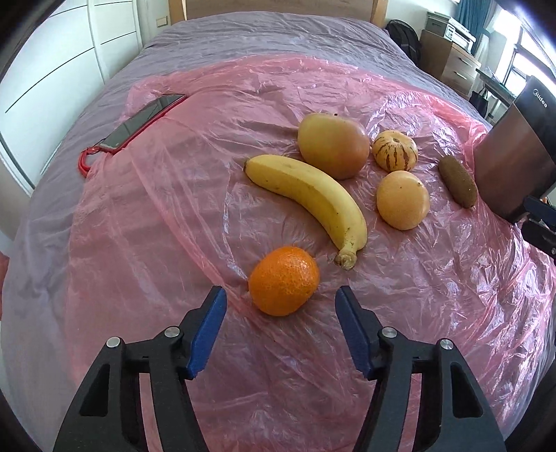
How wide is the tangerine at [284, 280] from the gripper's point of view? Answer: ~1.8 in
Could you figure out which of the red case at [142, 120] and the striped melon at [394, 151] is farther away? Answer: the red case
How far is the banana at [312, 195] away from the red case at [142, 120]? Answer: ~11.5 in
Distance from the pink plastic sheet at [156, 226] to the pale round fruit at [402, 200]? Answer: ~7.7 in
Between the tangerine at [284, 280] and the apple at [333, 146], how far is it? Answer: ~4.9 in
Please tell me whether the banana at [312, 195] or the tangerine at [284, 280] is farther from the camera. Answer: the banana
